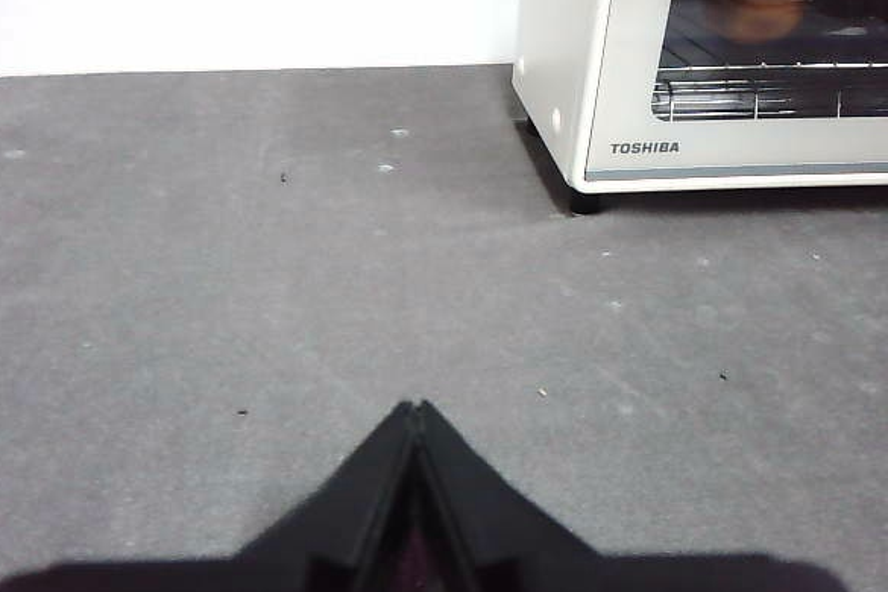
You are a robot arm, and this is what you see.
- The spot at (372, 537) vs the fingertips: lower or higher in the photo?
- lower
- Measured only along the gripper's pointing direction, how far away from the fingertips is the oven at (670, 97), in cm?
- 30.3 centimeters
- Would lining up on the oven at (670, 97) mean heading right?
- yes
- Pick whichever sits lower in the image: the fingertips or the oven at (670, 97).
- the fingertips
